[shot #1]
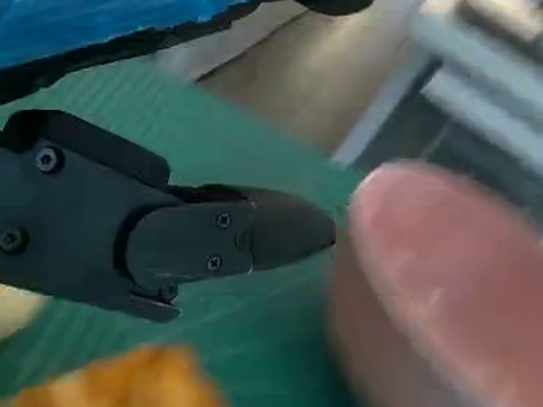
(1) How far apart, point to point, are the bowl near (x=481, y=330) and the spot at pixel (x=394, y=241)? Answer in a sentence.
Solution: The segment joining the bowl near (x=481, y=330) and the spot at pixel (x=394, y=241) has a length of 8.5 centimeters.
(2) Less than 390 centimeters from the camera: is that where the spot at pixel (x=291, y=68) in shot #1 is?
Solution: yes
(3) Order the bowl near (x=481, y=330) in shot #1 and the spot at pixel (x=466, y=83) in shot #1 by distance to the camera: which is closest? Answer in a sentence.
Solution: Between the bowl near (x=481, y=330) in shot #1 and the spot at pixel (x=466, y=83) in shot #1, the one more in the foreground is the bowl near (x=481, y=330) in shot #1.
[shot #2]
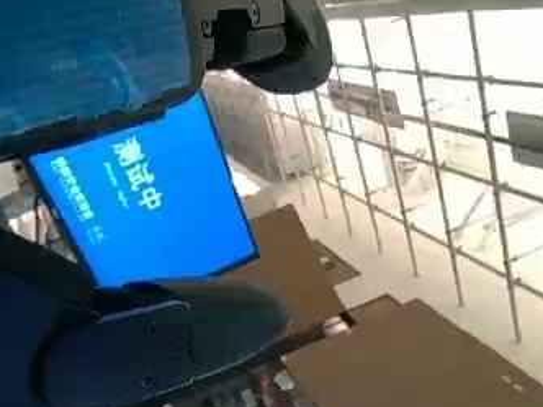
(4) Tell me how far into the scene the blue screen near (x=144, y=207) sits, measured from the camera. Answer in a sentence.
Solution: The blue screen near (x=144, y=207) lies at roughly 129.6 centimeters from the camera.
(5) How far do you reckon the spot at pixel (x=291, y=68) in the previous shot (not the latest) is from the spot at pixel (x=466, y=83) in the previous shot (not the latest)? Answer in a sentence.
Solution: Between the spot at pixel (x=291, y=68) in the previous shot (not the latest) and the spot at pixel (x=466, y=83) in the previous shot (not the latest), the distance is 105.0 centimeters.
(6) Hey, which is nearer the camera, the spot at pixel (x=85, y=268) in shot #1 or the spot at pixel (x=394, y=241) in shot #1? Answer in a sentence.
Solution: In the comparison between the spot at pixel (x=85, y=268) in shot #1 and the spot at pixel (x=394, y=241) in shot #1, the closer to the camera is the spot at pixel (x=85, y=268) in shot #1.
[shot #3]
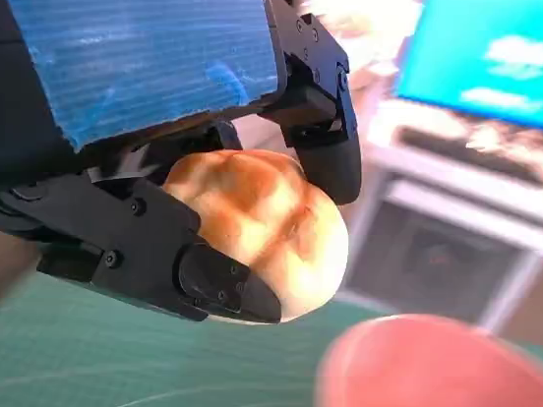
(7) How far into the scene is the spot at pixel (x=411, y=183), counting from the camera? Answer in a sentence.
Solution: The spot at pixel (x=411, y=183) appears at a camera distance of 96.5 centimeters.
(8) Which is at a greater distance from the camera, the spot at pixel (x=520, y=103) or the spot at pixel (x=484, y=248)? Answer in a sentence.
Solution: In this photo, of the spot at pixel (x=520, y=103) and the spot at pixel (x=484, y=248), the more distant one is the spot at pixel (x=484, y=248).
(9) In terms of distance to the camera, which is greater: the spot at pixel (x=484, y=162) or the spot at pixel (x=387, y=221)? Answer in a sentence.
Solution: In terms of distance to the camera, between the spot at pixel (x=484, y=162) and the spot at pixel (x=387, y=221) the larger belongs to the spot at pixel (x=387, y=221).
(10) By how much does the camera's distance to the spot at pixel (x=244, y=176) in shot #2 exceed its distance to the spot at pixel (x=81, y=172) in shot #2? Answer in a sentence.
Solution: Subtracting the depth of the spot at pixel (x=81, y=172) in shot #2 from that of the spot at pixel (x=244, y=176) in shot #2 gives 490.5 centimeters.
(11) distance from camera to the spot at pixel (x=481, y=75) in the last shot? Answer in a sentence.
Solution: The distance from the camera to the spot at pixel (x=481, y=75) in the last shot comes out to 97.6 centimeters.
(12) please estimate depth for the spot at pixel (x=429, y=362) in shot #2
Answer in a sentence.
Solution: Looking through the camera, the spot at pixel (x=429, y=362) in shot #2 is about 325.8 centimeters away.
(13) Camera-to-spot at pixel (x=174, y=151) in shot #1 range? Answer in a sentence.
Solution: Measured from the camera, the spot at pixel (x=174, y=151) in shot #1 is 41.5 centimeters away.
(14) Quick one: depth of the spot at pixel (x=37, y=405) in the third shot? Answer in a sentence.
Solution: The distance between the lens and the spot at pixel (x=37, y=405) in the third shot is 25.4 centimeters.
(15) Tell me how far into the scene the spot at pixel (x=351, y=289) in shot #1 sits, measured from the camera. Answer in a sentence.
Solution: The distance from the camera to the spot at pixel (x=351, y=289) in shot #1 comes out to 28.0 centimeters.
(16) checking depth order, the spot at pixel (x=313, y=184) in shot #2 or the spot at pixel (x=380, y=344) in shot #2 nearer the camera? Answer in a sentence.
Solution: Of the spot at pixel (x=313, y=184) in shot #2 and the spot at pixel (x=380, y=344) in shot #2, the one in front from the camera's view is the spot at pixel (x=380, y=344) in shot #2.
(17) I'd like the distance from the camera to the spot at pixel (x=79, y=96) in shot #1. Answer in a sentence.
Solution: Measured from the camera, the spot at pixel (x=79, y=96) in shot #1 is 40.5 centimeters away.
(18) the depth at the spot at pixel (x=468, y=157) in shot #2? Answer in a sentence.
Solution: The spot at pixel (x=468, y=157) in shot #2 sits 440.0 centimeters from the camera.
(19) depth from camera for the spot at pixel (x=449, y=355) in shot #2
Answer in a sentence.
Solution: Along the camera's viewing axis, the spot at pixel (x=449, y=355) in shot #2 is 327.9 centimeters out.
